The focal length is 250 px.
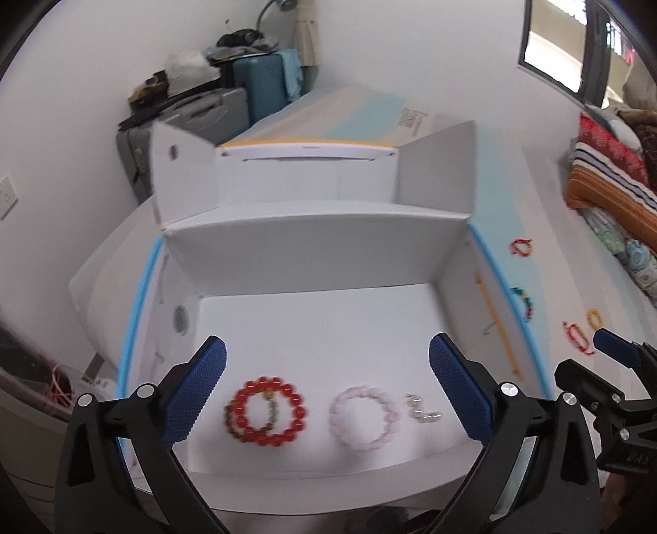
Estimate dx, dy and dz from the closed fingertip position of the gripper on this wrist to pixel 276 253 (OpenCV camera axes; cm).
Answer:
(-5.2, -5.4, 13.2)

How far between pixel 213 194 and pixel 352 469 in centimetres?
43.5

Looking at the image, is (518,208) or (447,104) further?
(447,104)

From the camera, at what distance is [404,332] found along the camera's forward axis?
0.959 feet

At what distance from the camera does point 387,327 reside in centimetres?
29.5

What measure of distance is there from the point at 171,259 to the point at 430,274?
317 mm

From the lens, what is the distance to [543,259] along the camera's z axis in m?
0.403

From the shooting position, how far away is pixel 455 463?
0.190 m

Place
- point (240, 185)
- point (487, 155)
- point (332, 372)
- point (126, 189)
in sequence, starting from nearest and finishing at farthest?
1. point (332, 372)
2. point (240, 185)
3. point (126, 189)
4. point (487, 155)

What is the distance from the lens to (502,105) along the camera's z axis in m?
0.762

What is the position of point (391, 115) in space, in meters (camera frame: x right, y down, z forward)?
(0.257, -0.611, 0.837)

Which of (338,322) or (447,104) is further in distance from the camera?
(447,104)

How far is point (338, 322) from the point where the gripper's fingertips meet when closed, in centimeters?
17.0

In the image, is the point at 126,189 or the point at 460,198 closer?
the point at 460,198

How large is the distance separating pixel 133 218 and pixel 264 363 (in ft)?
1.544

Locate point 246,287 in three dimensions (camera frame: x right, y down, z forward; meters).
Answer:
(-0.097, 0.020, 0.300)

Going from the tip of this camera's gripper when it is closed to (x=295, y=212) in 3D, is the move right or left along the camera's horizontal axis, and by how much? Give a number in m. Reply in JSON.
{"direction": "left", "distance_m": 0.029}

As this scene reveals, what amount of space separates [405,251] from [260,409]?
0.235m

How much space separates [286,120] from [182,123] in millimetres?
325

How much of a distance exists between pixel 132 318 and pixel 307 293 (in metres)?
0.210

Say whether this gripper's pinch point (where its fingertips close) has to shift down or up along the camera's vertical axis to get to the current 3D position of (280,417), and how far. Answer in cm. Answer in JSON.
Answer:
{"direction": "down", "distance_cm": 11.4}

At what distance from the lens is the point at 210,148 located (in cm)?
36.1

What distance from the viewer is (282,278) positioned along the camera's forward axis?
0.296 m

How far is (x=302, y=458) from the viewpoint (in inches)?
7.84

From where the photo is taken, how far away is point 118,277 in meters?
0.318

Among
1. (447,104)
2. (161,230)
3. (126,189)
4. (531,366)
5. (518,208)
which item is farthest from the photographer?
(447,104)

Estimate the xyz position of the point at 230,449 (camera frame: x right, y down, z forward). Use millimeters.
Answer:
(-98, 182, 198)
